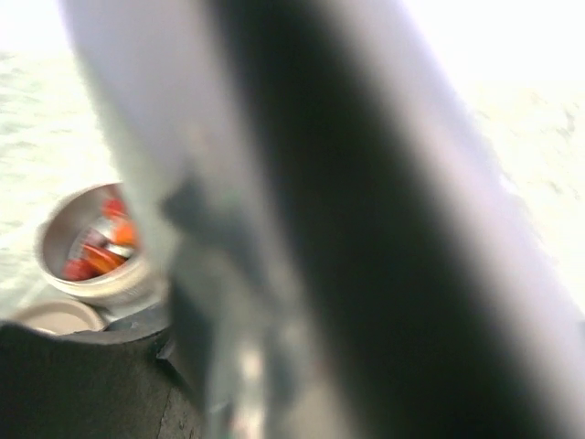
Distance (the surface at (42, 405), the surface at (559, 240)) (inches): 17
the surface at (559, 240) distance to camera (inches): 14
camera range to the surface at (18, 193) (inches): 16
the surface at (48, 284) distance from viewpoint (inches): 14
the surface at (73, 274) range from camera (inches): 12
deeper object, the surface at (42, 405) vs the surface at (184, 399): surface at (184, 399)
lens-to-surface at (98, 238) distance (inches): 14
